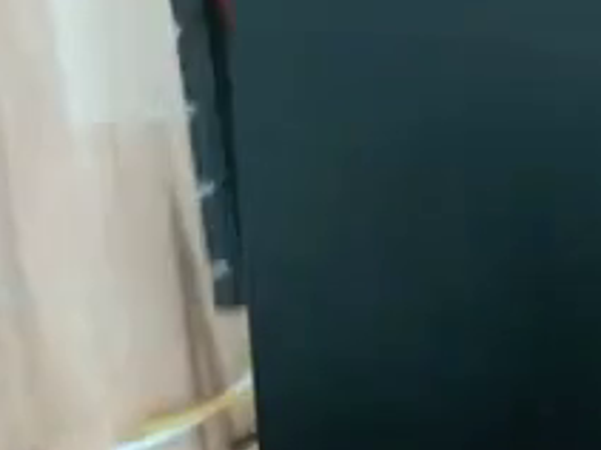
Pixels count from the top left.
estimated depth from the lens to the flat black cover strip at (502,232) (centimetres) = 7.7
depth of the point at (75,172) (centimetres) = 20.7
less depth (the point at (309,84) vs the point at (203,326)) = point at (309,84)
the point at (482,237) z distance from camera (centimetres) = 7.7
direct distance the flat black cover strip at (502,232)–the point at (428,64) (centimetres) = 1.5
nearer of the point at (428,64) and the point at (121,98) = point at (428,64)
